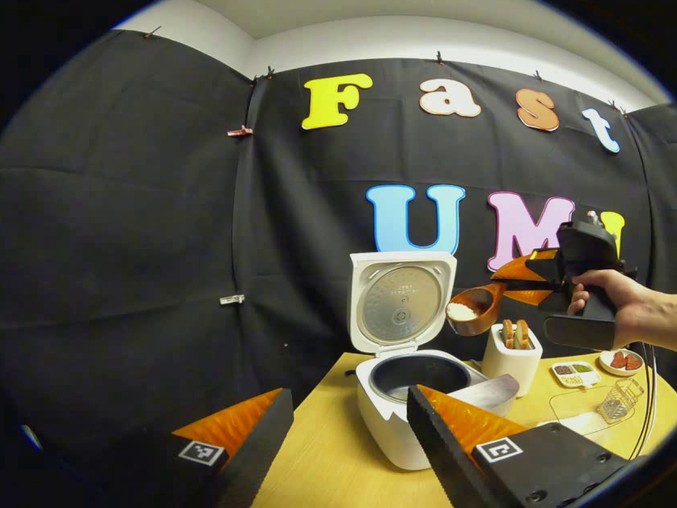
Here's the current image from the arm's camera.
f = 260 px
Tell me the distance from the viewpoint to point (171, 201).

25.6 inches

i need the depth for point (260, 289)

37.3 inches

Along the viewing direction, how far away is the white toaster at (512, 357)?

18.3 inches

